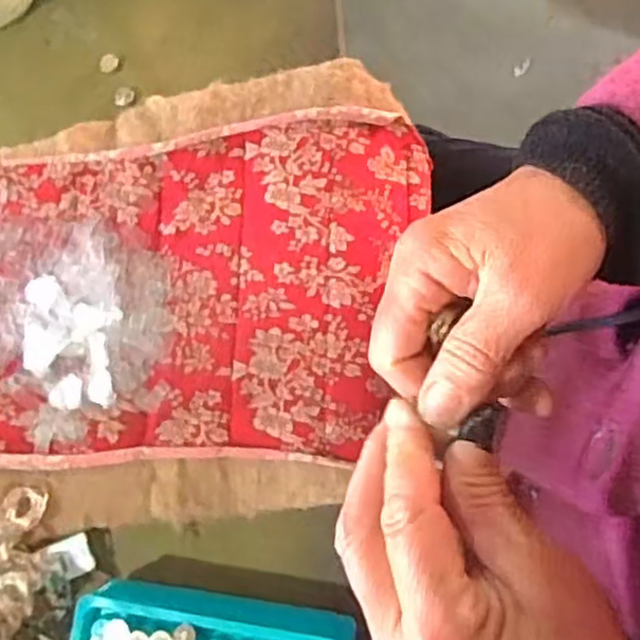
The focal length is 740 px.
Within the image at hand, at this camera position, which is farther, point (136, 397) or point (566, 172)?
point (136, 397)

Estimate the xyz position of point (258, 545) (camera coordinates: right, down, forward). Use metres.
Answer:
(-0.030, 0.117, 0.410)

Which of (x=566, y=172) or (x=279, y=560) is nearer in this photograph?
(x=566, y=172)

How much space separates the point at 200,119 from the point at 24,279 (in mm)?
136

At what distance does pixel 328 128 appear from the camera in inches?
16.03

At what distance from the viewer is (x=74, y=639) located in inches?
15.11

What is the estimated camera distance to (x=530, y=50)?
1109mm

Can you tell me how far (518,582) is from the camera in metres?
0.258

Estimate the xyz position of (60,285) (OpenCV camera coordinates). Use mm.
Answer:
(-142, -22, 427)

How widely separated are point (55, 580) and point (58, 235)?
7.26 inches

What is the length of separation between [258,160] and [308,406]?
0.458 feet

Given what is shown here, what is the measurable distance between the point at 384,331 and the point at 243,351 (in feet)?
0.427

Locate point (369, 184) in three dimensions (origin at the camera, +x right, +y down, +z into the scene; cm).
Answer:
(2.9, -7.8, 41.0)

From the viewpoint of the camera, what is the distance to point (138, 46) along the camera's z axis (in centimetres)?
44.1

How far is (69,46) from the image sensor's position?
1.491 ft

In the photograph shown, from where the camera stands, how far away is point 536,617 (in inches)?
9.94

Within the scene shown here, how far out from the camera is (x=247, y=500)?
1.311ft

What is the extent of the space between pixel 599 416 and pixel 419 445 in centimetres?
13.9

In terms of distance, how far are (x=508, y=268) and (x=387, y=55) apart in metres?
0.942

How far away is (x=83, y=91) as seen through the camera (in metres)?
0.450
